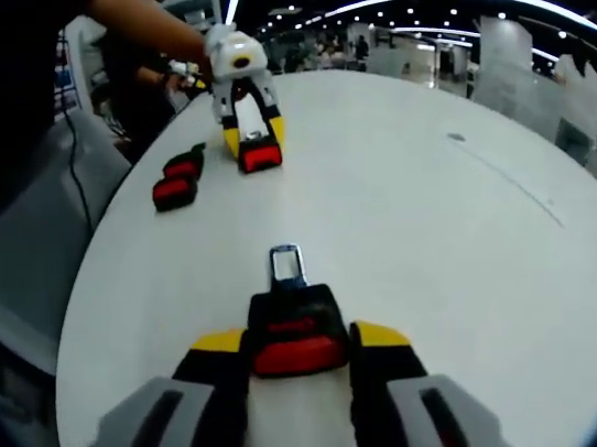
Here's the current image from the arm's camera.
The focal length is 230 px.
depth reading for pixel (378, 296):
14 centimeters
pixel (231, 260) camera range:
18 centimeters
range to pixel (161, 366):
11 centimeters
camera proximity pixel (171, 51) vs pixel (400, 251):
Pixel (400, 251)
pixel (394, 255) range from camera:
17 centimeters
